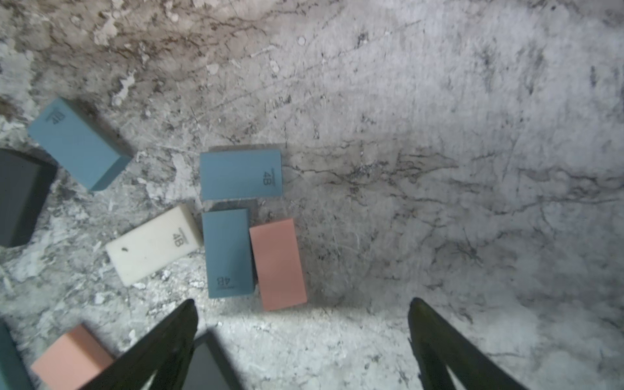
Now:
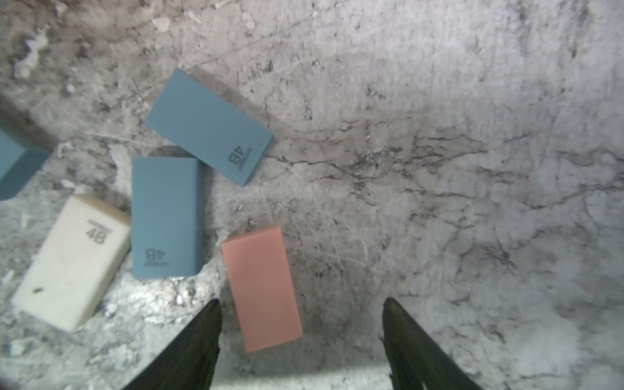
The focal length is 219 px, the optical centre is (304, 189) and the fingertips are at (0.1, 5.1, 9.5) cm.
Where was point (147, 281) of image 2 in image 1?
[193, 256]
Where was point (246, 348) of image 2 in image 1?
[264, 308]
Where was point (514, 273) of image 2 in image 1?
[481, 266]
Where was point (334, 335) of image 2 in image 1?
[332, 306]
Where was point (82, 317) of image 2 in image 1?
[145, 279]
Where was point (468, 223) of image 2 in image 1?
[441, 223]
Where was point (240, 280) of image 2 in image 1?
[262, 256]
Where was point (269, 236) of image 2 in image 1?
[284, 225]
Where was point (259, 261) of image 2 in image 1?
[276, 243]
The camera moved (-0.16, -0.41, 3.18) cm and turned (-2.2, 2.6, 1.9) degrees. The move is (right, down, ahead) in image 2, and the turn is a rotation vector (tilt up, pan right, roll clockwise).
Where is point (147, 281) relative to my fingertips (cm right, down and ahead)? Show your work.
In image 1: (193, 256)
Lens distortion: small
Without the rotation = (193, 256) rotated by (2.2, -2.6, -1.9) degrees = (184, 252)
Shift in x = 184 − 147 = 37 px
Pixels from centre = 184 − 304 = -120 px
Depth = (focal length × move right − pixels from centre × move ahead) / shift = (219 × (-0.16) − (-120) × 3.18) / 37 = (-35.04 − (-381.6)) / 37 = 346.56 / 37 = 9.4 cm
Right of the camera ≈ -6.7 cm
Down from the camera ≈ 3.7 cm
Offset = (right, down, depth) − fingertips = (-6.7, 3.7, 9.4) − (0.1, 5.1, 9.5) = (-6.8, -1.4, -0.1) cm
Would closing now pinch that exact spot? no
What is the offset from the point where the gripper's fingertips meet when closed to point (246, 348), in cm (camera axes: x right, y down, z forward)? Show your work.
In image 1: (264, 308)
Lens distortion: small
Without the rotation = (264, 308) rotated by (2.2, -2.6, -1.9) degrees = (258, 300)
Shift in y = 300 − 348 = -48 px
Pixels from centre = 300 − 189 = 111 px
Depth = (focal length × move down − pixels from centre × move ahead) / shift = (219 × (-0.41) − 111 × 3.18) / (-48) = (-89.79 − 352.98) / (-48) = -442.77 / (-48) = 9.2 cm
Right of the camera ≈ -2.4 cm
Down from the camera ≈ 6.2 cm
Offset = (right, down, depth) − fingertips = (-2.4, 6.2, 9.2) − (0.1, 5.1, 9.5) = (-2.5, 1.1, -0.3) cm
Would closing now pinch that exact spot? maybe
